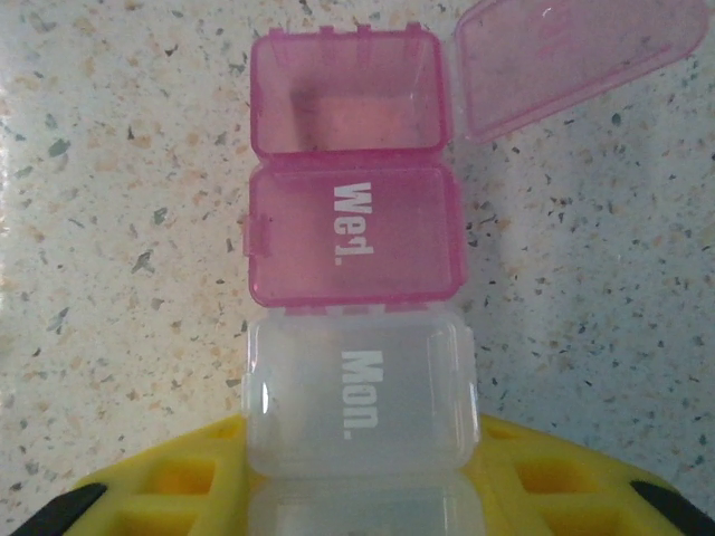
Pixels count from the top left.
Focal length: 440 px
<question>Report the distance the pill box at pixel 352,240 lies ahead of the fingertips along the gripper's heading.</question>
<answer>0.8 cm</answer>
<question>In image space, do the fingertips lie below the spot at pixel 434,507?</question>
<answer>no</answer>
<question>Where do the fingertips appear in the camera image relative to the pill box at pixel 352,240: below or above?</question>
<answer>below</answer>
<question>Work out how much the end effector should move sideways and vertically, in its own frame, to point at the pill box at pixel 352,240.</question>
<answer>left 0.3 cm, then up 4.1 cm</answer>
